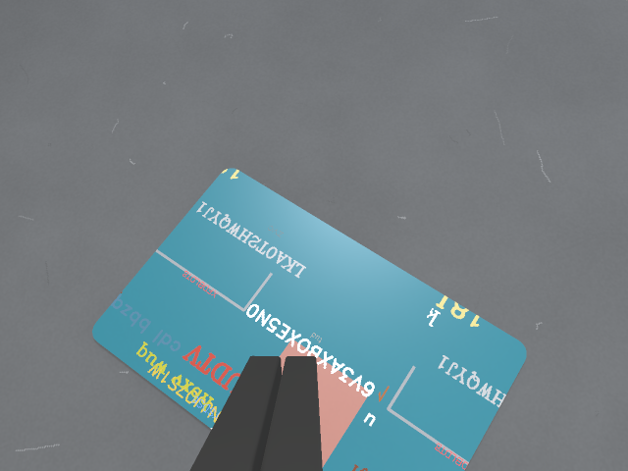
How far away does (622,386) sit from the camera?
0.415 feet

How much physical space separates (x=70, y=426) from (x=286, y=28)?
0.119 metres

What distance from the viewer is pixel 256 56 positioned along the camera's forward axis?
0.166m

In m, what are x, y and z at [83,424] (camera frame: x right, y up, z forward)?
(-0.051, -0.042, 0.128)

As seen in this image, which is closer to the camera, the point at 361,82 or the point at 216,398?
the point at 216,398

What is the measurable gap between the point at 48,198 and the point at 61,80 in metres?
0.038

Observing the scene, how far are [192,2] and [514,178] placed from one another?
0.107 meters

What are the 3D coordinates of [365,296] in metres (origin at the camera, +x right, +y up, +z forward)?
(0.012, -0.014, 0.136)

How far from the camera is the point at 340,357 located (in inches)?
5.14

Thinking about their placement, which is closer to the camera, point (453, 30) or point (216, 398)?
point (216, 398)

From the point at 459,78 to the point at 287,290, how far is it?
76mm

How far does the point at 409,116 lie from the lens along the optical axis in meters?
0.156

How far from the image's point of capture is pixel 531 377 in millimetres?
128

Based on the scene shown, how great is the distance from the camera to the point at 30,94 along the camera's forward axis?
0.164 m

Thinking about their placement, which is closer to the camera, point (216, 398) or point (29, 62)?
point (216, 398)

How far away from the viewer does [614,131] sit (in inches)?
5.95

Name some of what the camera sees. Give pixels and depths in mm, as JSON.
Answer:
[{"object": "card", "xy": [321, 302], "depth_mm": 136}]

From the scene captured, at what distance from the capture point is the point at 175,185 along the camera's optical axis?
0.150 metres
